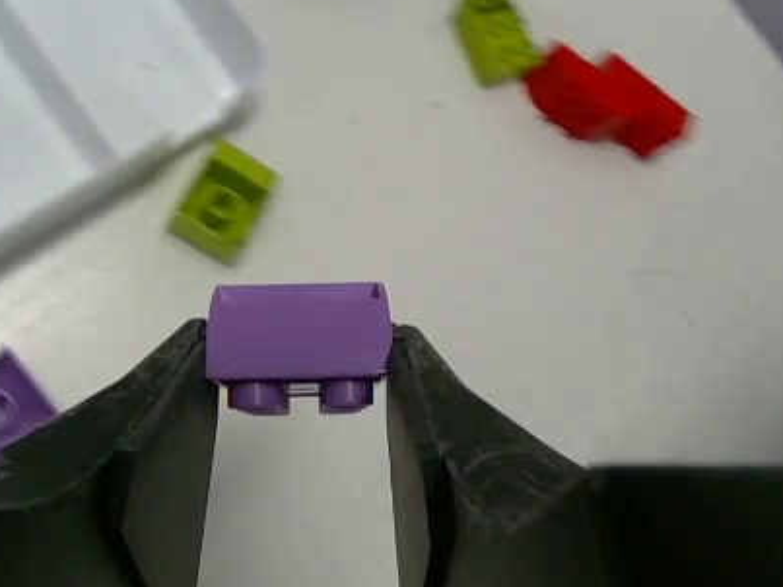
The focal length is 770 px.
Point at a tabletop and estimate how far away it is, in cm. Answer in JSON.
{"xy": [560, 310], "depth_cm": 39.8}
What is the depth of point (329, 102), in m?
0.374
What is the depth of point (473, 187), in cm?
39.6
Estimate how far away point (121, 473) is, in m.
0.079
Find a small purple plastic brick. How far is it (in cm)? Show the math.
Position in the image: (298, 329)
Opposite edges: (206, 351), (390, 347)
Size in pixels = √((390 − 206)² + (351 − 347)²) = 184 px
Physical size ≈ 3.1 cm
Distance from the camera = focal length × physical size / size in pixels = 770 × 3.1 / 184 = 13.0 cm
